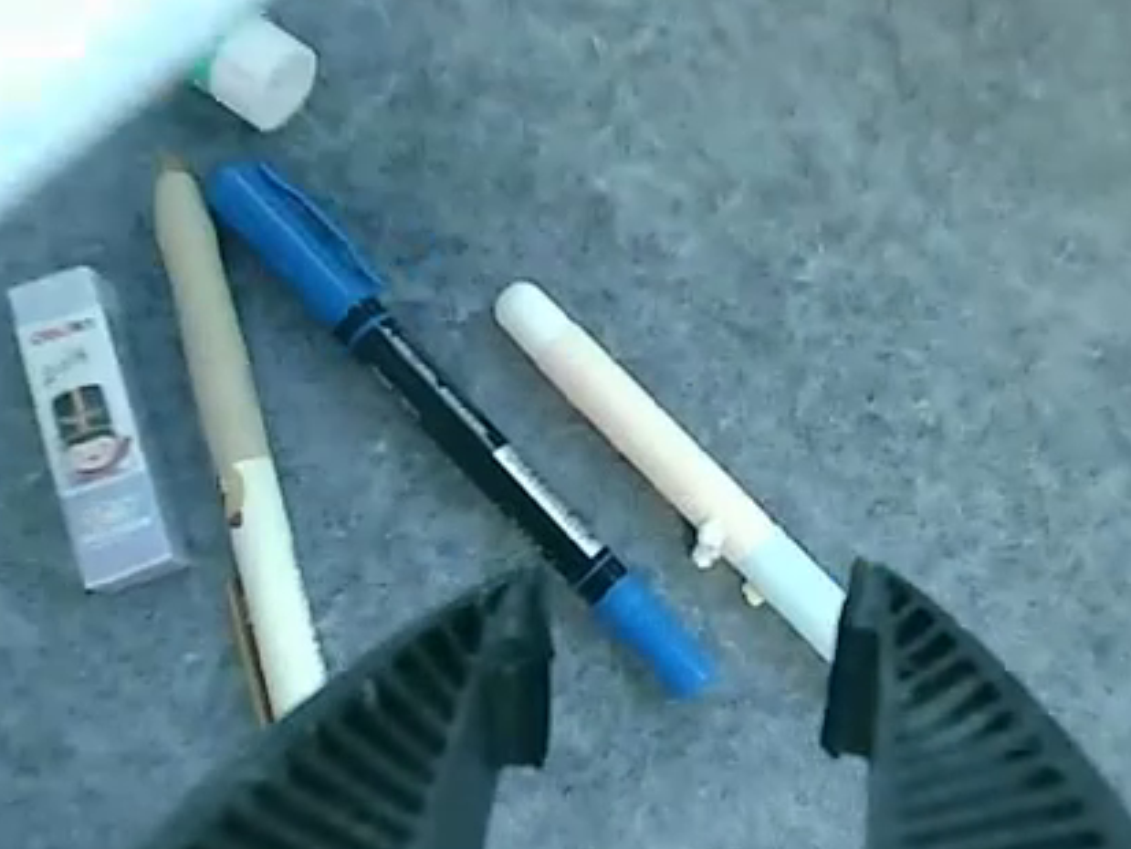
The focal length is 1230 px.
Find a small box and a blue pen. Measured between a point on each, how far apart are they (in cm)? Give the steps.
Small box: at (113, 513), depth ≈ 22.5 cm
Blue pen: at (256, 201), depth ≈ 25.3 cm
Offset in the image plane ≈ 6.3 cm
Depth offset = 25.3 − 22.5 = 2.8 cm
Total distance = √(offset in the image plane² + depth offset²) = √(6.3² + 2.8²) = 6.9 cm
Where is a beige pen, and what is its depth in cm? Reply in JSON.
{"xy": [277, 623], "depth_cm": 23.1}
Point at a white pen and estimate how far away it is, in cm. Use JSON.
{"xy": [735, 529], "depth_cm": 24.2}
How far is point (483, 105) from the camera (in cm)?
27.1
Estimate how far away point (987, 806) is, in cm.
9.3
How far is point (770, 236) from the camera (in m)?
0.270
